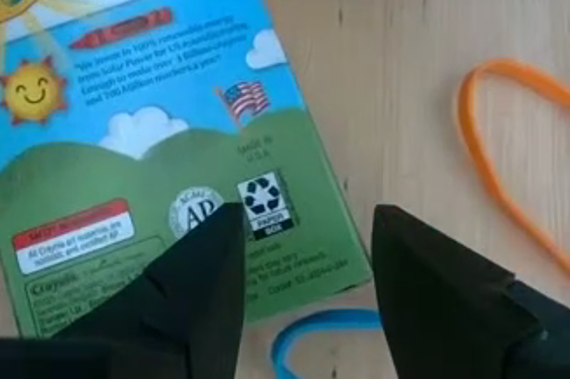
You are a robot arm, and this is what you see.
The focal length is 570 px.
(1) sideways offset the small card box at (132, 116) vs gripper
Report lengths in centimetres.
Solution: 3.6 to the left
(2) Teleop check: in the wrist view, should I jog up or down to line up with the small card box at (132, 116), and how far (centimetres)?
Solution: 1.7 up
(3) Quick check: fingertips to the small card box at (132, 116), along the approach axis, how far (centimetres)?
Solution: 1.8
